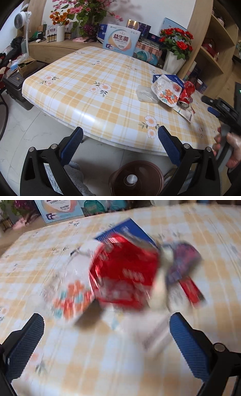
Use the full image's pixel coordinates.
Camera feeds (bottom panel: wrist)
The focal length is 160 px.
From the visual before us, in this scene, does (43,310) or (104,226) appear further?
(104,226)

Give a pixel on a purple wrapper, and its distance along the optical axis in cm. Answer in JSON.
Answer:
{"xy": [181, 258], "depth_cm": 25.2}

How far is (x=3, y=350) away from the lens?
65 millimetres

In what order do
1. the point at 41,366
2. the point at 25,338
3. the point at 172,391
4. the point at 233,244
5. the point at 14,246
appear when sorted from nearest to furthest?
the point at 25,338 → the point at 172,391 → the point at 41,366 → the point at 233,244 → the point at 14,246

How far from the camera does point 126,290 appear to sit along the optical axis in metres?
0.202

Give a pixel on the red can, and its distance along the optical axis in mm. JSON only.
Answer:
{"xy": [125, 278], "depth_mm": 210}

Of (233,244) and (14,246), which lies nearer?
(233,244)

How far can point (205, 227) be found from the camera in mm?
339

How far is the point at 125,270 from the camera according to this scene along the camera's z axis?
8.22 inches

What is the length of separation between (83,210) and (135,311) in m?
0.515

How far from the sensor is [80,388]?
7.35 inches

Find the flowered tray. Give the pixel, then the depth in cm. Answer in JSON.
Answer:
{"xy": [74, 299], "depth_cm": 23.5}

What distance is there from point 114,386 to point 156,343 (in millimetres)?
78

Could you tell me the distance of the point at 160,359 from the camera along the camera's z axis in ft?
0.632

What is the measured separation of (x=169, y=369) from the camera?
0.594 feet

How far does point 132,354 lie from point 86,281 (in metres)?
0.130

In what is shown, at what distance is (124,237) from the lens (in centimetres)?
18.3

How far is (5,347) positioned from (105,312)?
7.28 inches

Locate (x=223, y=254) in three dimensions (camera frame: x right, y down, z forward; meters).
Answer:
(0.220, -0.081, 0.271)

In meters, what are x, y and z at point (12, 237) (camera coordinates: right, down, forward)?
(-0.664, -0.348, 0.752)
